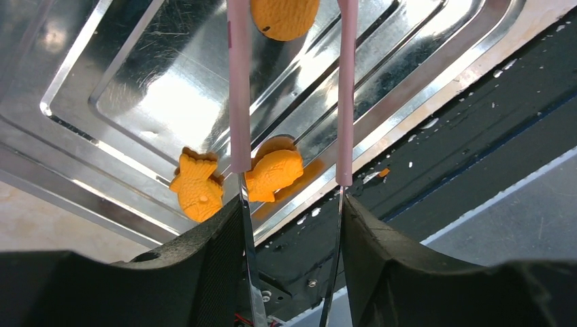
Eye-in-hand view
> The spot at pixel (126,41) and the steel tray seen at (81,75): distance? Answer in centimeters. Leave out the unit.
3.9
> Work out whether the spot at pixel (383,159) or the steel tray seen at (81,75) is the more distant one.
spot at pixel (383,159)
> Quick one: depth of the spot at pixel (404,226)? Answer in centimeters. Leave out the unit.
29.4
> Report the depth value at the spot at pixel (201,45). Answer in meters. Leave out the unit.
0.189
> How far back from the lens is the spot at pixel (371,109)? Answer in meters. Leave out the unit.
0.226
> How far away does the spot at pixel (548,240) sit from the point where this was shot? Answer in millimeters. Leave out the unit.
331
